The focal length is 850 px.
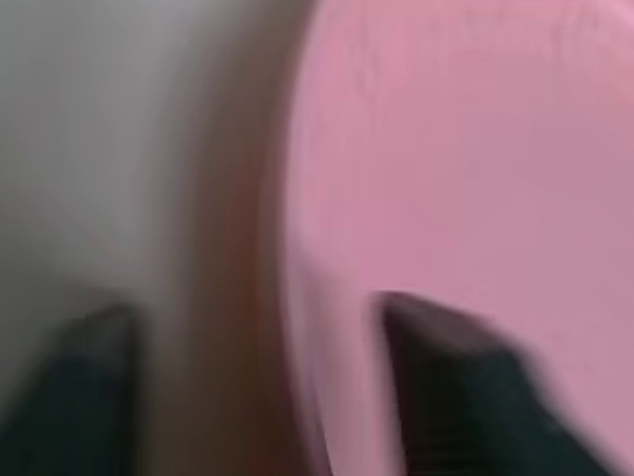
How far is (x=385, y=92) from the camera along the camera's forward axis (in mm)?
139

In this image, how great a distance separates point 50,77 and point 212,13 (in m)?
0.037

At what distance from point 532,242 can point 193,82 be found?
7.3 centimetres

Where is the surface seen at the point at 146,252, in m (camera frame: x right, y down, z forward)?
(-0.022, 0.002, 0.107)

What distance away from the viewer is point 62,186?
0.342 feet

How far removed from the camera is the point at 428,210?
0.464ft

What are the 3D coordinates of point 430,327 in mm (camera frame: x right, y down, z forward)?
(11, 9, 89)

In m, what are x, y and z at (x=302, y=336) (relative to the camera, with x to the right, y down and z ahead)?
(-0.002, 0.012, 0.102)

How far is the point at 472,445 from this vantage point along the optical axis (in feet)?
0.246

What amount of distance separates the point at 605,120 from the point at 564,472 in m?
0.136

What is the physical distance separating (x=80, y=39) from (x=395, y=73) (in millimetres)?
53

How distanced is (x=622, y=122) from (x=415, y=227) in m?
0.082

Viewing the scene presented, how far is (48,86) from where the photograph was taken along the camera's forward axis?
0.109m

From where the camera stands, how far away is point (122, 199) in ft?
0.358

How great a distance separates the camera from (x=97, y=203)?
10.6 cm

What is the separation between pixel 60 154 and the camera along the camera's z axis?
0.106 metres

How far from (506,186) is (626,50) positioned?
58mm

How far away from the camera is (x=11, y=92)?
4.16 inches
